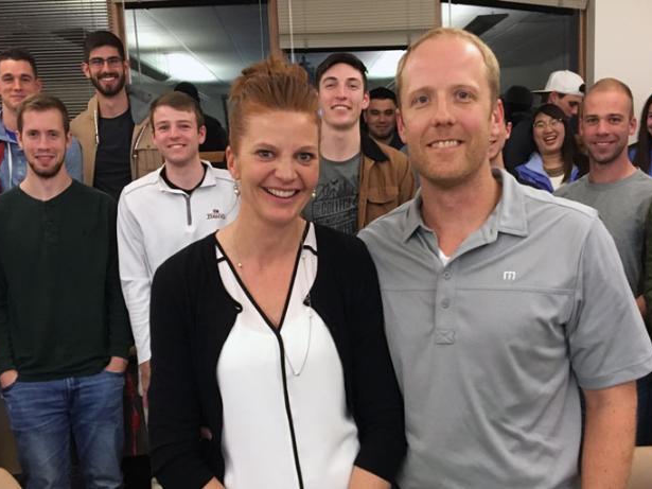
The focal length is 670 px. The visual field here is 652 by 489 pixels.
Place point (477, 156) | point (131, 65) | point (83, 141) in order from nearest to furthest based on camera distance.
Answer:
point (477, 156), point (83, 141), point (131, 65)

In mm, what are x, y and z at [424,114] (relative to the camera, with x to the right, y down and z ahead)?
(204, -269, 1368)

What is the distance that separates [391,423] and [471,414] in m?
0.18

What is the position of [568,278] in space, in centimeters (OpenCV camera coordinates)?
(48, 7, 131)

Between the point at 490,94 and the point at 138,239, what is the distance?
1.65 metres

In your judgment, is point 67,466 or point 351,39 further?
point 351,39

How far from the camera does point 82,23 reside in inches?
192

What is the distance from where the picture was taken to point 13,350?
8.69 feet

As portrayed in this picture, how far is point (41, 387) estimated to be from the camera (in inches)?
103

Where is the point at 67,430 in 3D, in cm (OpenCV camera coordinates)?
(-103, 74, 270)

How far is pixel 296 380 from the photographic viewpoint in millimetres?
1369

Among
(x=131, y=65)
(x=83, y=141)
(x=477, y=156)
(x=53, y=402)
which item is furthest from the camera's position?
(x=131, y=65)

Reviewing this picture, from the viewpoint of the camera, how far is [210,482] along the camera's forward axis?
140 cm

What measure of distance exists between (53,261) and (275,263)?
4.88 ft

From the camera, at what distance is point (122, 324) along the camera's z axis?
2.70 metres

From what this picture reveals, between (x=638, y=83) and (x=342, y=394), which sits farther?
(x=638, y=83)

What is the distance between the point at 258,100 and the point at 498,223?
0.56 metres

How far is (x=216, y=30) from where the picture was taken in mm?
5217

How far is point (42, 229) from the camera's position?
2620mm

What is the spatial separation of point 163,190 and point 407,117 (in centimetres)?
145

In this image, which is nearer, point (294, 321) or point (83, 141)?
point (294, 321)

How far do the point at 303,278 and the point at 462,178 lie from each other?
40cm

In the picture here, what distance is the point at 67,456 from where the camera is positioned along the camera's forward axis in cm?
271
